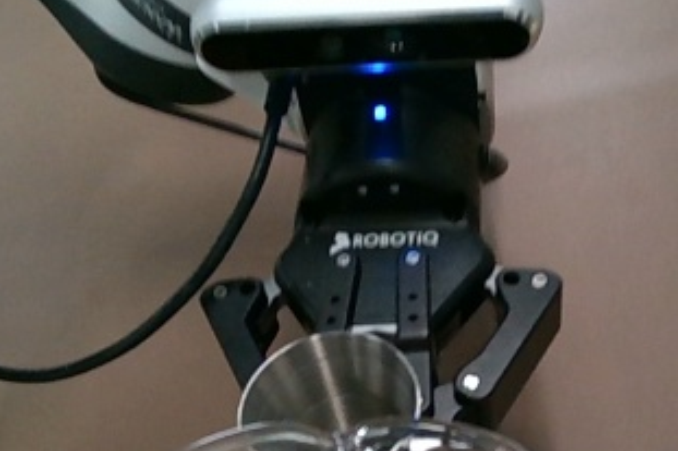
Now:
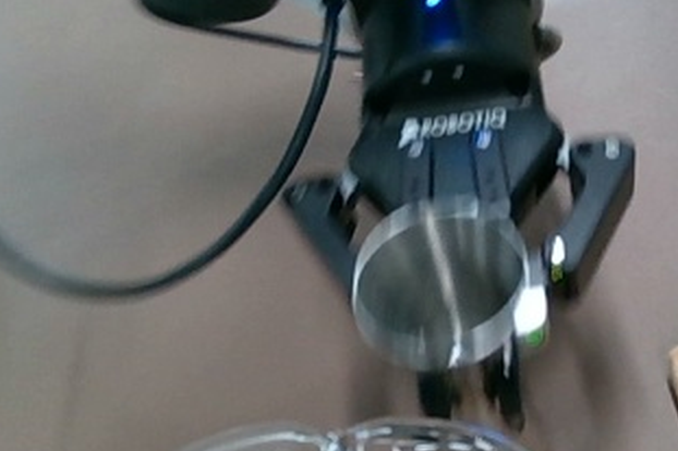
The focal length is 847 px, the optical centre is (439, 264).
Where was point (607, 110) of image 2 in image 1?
[602, 210]
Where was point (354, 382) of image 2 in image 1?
out of view
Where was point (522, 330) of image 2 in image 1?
moved
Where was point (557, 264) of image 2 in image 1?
moved
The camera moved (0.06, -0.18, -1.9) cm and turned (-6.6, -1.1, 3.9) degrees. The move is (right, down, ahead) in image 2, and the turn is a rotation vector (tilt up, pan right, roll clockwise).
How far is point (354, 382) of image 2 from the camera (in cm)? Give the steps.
Same point in image 1: out of view, so can't triangulate
Depth ≈ 41.7 cm
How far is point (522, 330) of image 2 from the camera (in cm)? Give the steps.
Same point in image 1: it moved, so can't triangulate
Depth ≈ 22.9 cm
